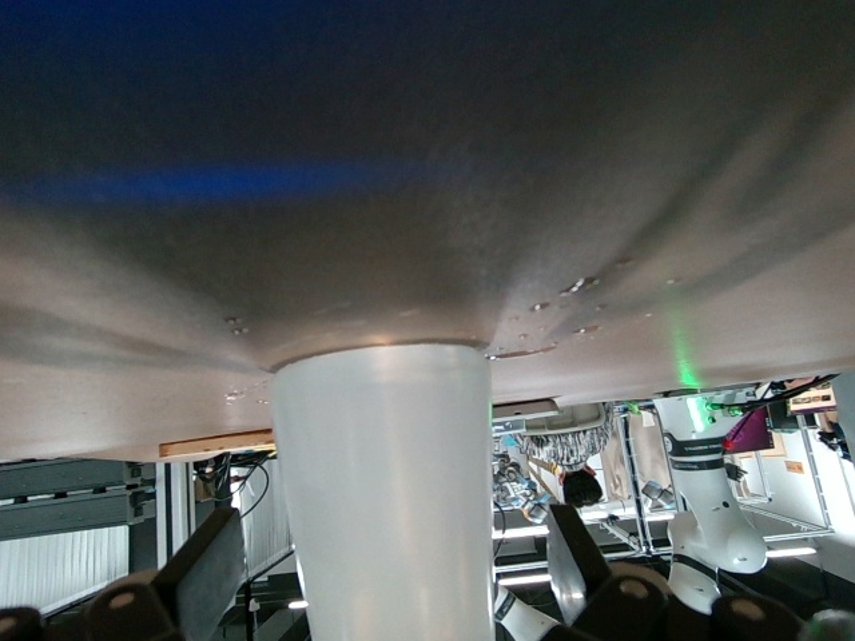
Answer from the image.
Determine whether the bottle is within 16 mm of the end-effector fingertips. No.
